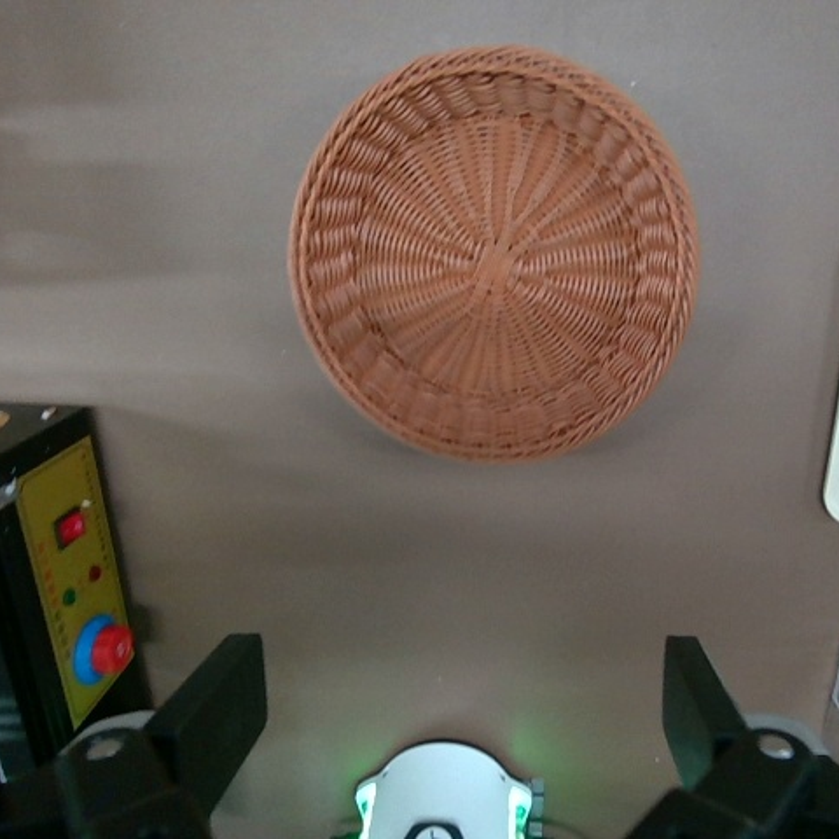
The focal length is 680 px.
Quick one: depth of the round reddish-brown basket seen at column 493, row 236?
51.8 centimetres

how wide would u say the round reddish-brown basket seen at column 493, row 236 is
28.9 centimetres

